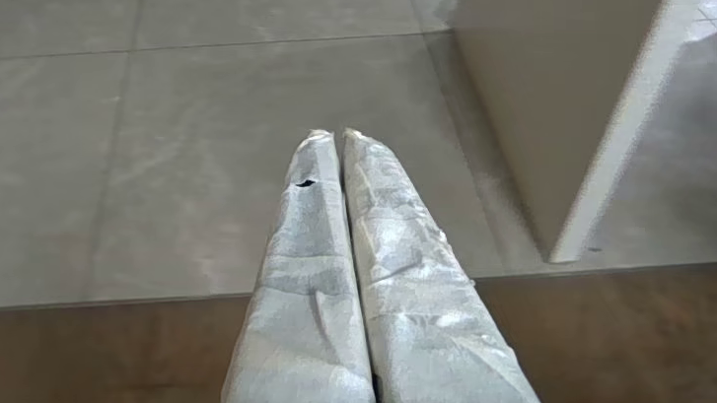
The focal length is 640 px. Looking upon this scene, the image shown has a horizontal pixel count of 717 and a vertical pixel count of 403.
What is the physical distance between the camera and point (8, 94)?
116.2cm

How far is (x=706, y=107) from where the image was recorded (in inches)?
48.52

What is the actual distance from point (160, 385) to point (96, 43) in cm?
81.0

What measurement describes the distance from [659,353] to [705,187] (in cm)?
34.2

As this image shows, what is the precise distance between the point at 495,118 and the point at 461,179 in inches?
5.73

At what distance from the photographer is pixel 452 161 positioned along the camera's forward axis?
3.644 feet

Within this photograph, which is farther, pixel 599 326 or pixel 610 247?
pixel 610 247

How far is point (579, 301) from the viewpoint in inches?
36.82

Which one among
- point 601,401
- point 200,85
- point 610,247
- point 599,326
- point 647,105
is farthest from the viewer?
point 200,85

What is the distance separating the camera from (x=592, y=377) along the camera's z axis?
0.858m

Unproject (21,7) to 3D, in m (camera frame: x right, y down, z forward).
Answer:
(-0.771, -0.444, 1.371)

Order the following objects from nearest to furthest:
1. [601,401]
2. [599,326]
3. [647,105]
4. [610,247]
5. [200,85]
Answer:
[647,105]
[601,401]
[599,326]
[610,247]
[200,85]

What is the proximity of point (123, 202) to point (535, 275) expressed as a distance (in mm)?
639

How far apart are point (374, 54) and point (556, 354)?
694 mm

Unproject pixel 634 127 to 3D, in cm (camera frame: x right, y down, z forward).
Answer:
(31.1, -8.5, 77.1)

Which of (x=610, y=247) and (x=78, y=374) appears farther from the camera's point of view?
(x=610, y=247)

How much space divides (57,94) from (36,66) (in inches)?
4.60

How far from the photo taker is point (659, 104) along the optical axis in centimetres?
122.4

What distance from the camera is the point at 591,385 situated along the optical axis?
2.795ft

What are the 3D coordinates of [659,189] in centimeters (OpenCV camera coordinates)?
(47.4, -1.9, 108.6)

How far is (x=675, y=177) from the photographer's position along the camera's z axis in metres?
1.108

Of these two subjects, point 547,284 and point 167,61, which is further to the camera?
point 167,61

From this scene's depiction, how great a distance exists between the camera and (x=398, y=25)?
138.2 centimetres
